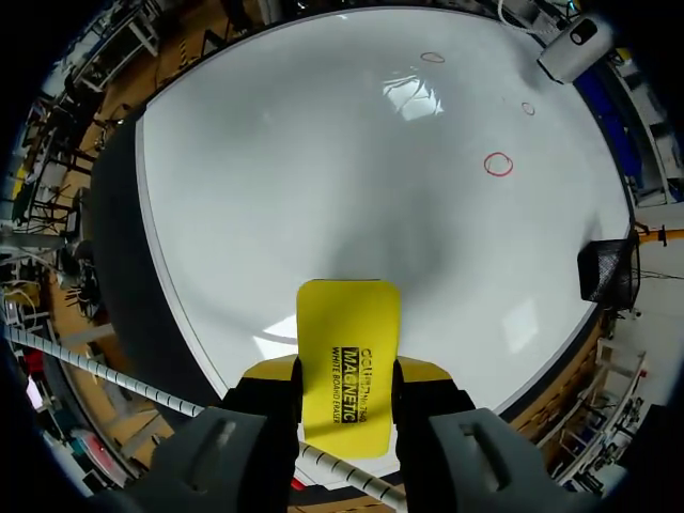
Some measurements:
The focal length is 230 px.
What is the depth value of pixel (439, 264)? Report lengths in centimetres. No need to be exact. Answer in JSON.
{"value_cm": 18}
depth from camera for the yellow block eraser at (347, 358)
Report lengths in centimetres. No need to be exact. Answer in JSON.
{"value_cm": 9}
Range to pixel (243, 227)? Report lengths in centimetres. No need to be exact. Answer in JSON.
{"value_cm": 17}
